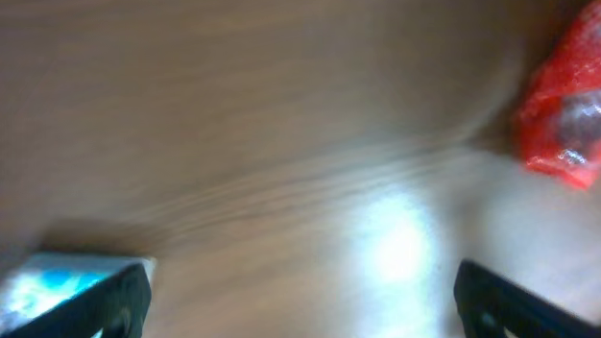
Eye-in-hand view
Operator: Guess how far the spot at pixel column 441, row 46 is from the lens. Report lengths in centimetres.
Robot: Around 24.2 centimetres.
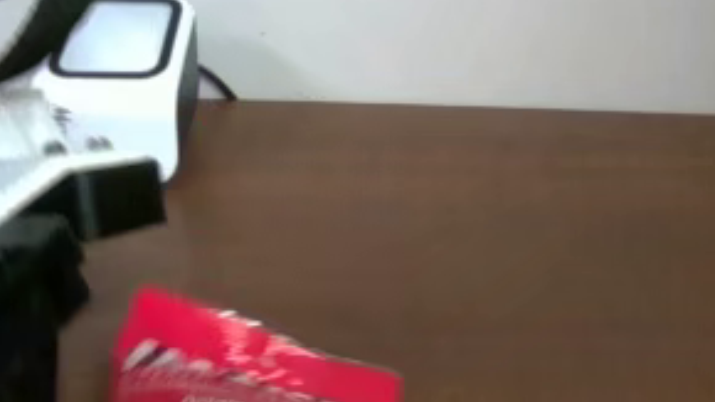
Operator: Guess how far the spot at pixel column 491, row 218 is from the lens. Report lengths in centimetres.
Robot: Around 48.0 centimetres.
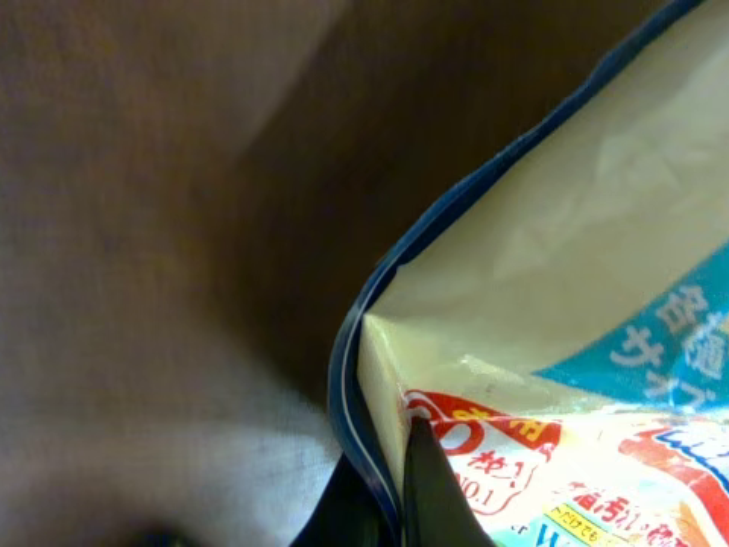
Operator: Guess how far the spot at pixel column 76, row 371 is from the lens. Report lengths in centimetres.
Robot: Around 7.1 centimetres.
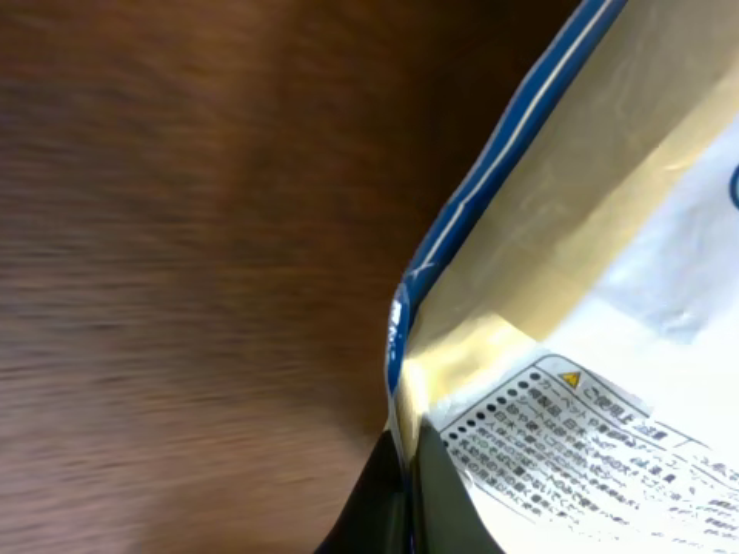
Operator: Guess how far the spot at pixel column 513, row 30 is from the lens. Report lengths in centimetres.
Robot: Around 7.2 centimetres.
